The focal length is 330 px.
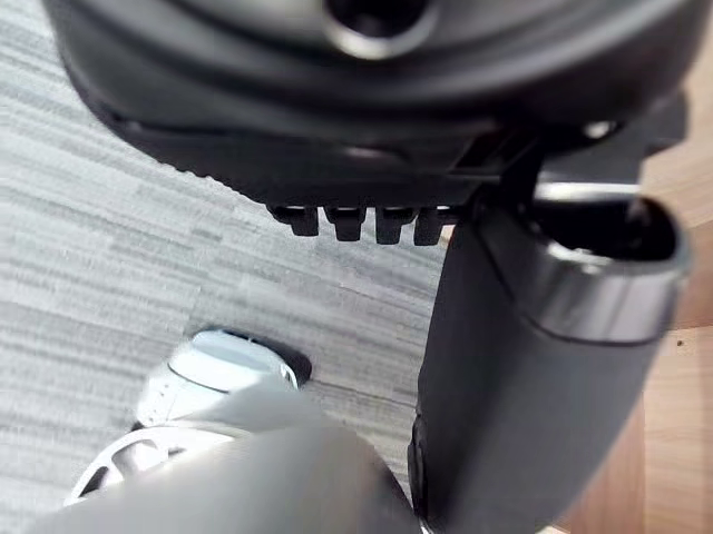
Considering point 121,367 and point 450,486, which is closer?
point 450,486

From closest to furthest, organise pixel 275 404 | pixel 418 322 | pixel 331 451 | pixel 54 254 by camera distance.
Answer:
pixel 331 451
pixel 275 404
pixel 54 254
pixel 418 322

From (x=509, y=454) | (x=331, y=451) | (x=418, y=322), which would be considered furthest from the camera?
(x=418, y=322)

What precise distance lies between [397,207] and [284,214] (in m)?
0.037

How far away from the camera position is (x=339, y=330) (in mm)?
619

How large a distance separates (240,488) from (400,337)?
1.978 ft

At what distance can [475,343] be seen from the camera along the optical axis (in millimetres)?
55

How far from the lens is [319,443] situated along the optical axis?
0.312ft

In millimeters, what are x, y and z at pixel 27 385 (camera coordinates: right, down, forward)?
(-472, 141, 448)

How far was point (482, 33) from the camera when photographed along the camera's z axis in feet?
0.116

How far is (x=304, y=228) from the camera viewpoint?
11.0 cm

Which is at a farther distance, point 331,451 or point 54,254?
point 54,254

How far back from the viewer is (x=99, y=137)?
21.24 inches

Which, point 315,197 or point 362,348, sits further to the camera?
point 362,348

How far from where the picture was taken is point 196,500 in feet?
0.213

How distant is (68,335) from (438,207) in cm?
61.2

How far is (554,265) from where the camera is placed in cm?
4.2

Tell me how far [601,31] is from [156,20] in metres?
0.047

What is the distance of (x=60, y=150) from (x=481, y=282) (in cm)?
71.5

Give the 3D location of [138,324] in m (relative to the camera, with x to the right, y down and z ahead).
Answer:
(-0.355, 0.063, 0.509)

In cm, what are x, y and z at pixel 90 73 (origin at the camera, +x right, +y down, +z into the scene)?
(-3.5, -2.6, 4.1)

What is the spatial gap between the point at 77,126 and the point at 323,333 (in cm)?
52.5

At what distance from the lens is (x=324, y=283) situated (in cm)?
62.9
